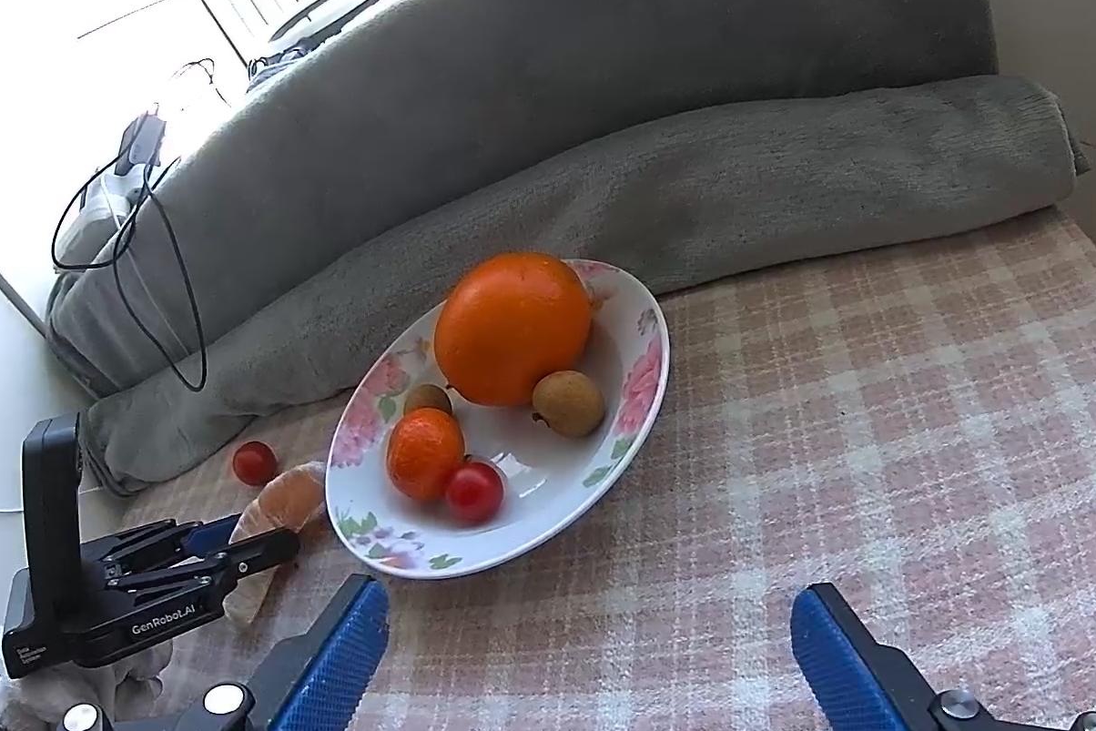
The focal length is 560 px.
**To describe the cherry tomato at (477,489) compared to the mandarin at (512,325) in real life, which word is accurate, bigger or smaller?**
Smaller

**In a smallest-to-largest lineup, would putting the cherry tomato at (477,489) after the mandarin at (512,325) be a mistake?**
Yes

